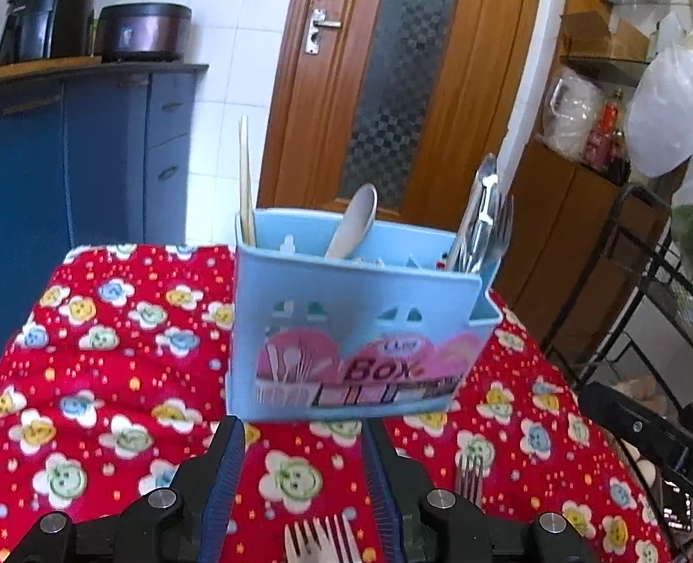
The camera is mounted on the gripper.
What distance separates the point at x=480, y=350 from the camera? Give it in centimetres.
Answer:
I'd say 27.4 centimetres.
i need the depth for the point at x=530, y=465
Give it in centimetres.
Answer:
It's 26.4 centimetres away.
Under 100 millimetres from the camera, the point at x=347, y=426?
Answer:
no
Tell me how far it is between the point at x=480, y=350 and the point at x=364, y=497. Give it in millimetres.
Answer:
My estimate is 139 millimetres.
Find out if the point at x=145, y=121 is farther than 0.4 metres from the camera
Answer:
yes
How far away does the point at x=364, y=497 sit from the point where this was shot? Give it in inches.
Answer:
Its depth is about 8.4 inches.
